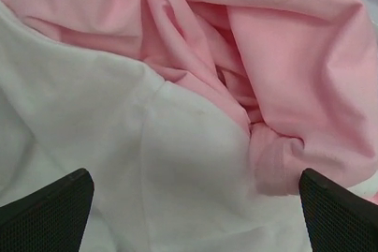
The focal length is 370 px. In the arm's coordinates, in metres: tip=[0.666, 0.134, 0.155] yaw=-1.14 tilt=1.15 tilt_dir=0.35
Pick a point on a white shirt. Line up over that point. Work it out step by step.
White shirt: pixel (95, 118)
Going straight down, the gripper lands at: (183, 187)
Offset right in the picture: about -0.045 m
Offset up in the picture: about 0.034 m
Picture right, in the arm's axes = (cos(yaw), sin(yaw)) = (cos(-1.14), sin(-1.14)) = (0.418, -0.909)
Picture up, in the arm's axes = (-sin(yaw), cos(yaw)) = (0.909, 0.418)
Move = offset right * picture right + offset up * picture up = -0.045 * (0.418, -0.909) + 0.034 * (0.909, 0.418) = (0.012, 0.055) m
Goal = tip + move = (0.666, 0.134) + (0.012, 0.055) = (0.678, 0.189) m
Distance to move = sqrt(0.012^2 + 0.055^2) = 0.056 m
Lined up already (within 0.02 m)? 0.056 >= 0.02, so no
